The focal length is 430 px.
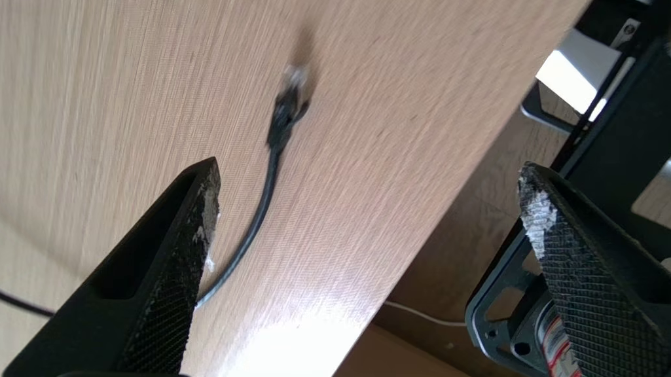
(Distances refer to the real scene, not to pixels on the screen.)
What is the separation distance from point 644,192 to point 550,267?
183 mm

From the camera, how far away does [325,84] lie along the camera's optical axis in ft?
0.65

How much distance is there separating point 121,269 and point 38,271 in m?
0.28

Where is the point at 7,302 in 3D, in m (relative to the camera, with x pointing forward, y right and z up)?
(0.320, -0.251, -0.087)

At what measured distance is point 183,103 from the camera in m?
0.22

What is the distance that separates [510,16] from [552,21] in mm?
16

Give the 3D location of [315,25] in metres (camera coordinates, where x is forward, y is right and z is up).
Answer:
(0.189, -0.009, 0.072)

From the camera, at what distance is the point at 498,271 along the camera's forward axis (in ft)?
0.96

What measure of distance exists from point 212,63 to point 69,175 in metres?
0.13

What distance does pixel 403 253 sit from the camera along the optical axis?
0.748 ft

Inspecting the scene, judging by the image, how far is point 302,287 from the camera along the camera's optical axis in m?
0.26

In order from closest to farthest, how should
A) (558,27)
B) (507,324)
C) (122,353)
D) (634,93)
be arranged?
(122,353) < (558,27) < (634,93) < (507,324)

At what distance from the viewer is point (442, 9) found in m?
0.17

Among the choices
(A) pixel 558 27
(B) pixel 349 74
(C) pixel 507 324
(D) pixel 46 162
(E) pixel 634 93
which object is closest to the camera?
(A) pixel 558 27

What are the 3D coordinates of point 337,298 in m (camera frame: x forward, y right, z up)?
(0.252, 0.001, -0.065)

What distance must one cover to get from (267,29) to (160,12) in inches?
2.14

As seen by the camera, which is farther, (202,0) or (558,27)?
(202,0)

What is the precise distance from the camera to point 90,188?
0.26 m

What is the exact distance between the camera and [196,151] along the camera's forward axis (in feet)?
0.75

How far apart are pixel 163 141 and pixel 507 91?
0.577ft

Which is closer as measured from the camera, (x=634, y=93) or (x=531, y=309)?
(x=634, y=93)

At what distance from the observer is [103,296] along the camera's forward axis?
0.08 meters

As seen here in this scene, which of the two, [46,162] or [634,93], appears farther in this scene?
[46,162]
